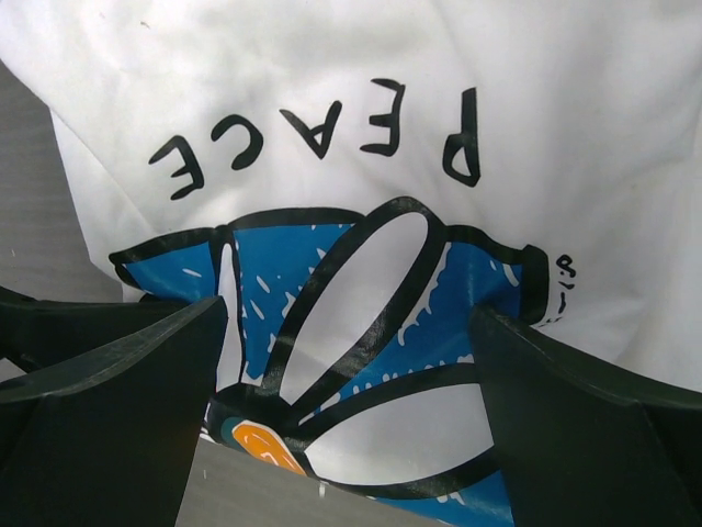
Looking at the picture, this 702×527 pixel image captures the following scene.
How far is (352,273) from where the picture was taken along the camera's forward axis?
0.15 metres

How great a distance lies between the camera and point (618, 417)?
0.221ft

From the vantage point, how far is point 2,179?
33.4 cm

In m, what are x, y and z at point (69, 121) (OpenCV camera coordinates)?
(-0.125, -0.062, 0.187)

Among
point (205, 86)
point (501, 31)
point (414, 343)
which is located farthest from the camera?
point (205, 86)

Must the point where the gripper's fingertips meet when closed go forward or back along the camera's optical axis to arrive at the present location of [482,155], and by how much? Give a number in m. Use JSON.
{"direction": "back", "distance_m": 0.020}

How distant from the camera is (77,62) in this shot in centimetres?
18.0

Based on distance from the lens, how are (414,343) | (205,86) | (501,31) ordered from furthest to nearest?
(205,86), (414,343), (501,31)

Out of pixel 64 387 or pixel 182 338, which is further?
pixel 182 338

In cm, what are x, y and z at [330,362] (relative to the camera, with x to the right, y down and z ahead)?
(-0.8, 3.6, 15.5)

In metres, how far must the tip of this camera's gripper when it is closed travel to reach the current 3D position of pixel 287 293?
0.03

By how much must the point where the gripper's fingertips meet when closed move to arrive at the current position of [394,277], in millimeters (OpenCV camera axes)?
(17, -13, -3)

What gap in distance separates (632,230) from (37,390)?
5.70 inches

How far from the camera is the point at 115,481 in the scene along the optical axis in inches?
3.28

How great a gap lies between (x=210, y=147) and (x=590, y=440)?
6.18 inches

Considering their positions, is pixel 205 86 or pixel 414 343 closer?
pixel 414 343

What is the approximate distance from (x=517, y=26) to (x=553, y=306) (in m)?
0.08

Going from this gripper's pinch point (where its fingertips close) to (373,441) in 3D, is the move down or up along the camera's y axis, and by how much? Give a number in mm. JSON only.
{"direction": "down", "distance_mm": 43}

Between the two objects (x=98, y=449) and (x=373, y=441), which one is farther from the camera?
(x=373, y=441)

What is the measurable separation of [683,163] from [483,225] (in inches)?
2.16

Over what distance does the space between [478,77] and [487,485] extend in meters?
0.12

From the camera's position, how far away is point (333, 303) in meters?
0.15

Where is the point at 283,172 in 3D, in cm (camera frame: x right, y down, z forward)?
(-2.6, -3.4, 16.2)

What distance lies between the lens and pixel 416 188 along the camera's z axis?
0.462 feet

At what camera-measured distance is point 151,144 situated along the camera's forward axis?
0.577 ft

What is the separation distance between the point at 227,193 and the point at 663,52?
0.489 ft

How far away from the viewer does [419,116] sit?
0.446 ft
